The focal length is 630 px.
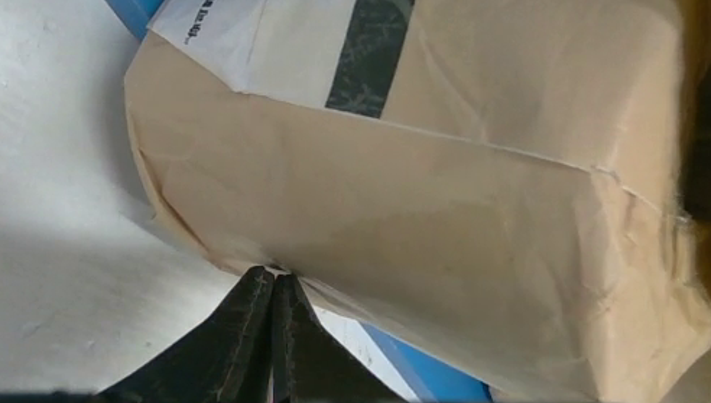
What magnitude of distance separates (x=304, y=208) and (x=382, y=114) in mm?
26

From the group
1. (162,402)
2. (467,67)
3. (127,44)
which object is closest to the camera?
(162,402)

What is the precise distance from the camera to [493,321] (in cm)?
10.3

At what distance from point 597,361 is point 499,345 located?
0.051ft

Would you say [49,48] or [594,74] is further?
[49,48]

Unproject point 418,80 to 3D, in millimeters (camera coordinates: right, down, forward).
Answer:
(9, -19, 98)

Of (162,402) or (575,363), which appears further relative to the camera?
(575,363)

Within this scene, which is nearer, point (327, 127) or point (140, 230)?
point (327, 127)

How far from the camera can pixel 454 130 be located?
9.4cm

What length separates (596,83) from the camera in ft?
0.275

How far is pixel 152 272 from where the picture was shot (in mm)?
173

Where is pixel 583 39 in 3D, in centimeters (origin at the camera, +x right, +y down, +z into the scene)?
(3.0, -2.1, 8.5)

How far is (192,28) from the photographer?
130 millimetres

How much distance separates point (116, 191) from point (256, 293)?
6.3 centimetres

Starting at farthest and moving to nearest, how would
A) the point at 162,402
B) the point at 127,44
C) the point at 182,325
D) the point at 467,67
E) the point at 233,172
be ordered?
the point at 182,325, the point at 127,44, the point at 233,172, the point at 467,67, the point at 162,402

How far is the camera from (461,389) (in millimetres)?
289

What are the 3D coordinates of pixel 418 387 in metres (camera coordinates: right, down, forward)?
(0.027, 0.082, 0.276)

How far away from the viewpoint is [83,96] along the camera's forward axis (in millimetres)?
149

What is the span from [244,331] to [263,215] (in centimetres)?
3.2

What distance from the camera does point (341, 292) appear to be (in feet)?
0.417

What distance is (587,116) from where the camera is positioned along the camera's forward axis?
84mm

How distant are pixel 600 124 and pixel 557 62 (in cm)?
1.0

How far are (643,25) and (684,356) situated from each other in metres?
0.062
